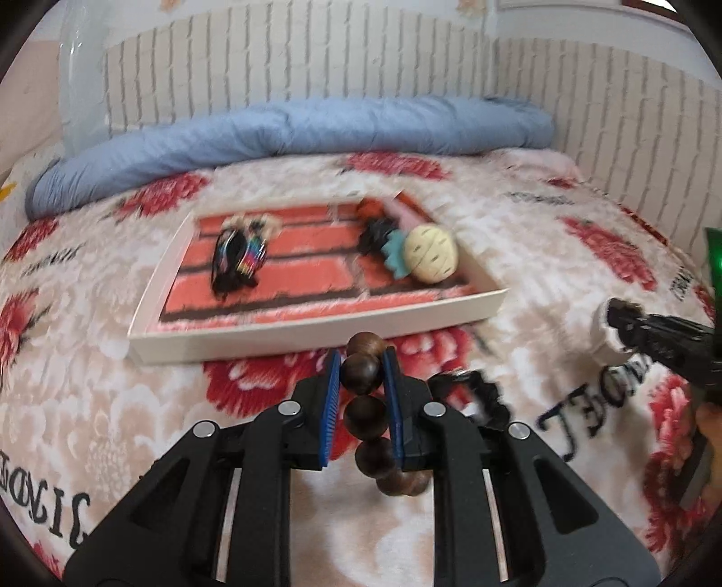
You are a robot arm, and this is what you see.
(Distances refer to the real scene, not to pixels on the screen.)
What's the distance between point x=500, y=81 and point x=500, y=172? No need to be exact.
The vector from point x=500, y=81 to point x=500, y=172 has a length of 0.80 m.

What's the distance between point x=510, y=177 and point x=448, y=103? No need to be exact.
The vector from point x=510, y=177 to point x=448, y=103 has a length of 0.35 m.

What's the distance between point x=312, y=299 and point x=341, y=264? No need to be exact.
The vector from point x=312, y=299 to point x=341, y=264 has a length of 0.06 m.

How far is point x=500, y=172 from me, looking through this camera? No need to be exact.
The distance between the camera and point x=500, y=172 comes out to 0.73 m.

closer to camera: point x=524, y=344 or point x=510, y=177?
Looking at point x=524, y=344 and point x=510, y=177, the camera sits closer to point x=524, y=344.

